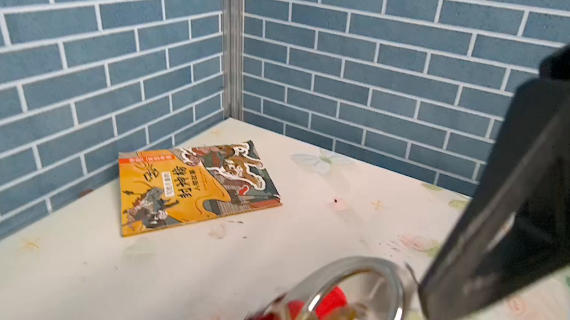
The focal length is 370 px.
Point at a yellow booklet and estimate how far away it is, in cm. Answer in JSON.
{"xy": [180, 186], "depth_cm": 57.3}
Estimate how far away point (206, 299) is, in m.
0.42
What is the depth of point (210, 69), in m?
0.81
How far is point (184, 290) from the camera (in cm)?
42.7
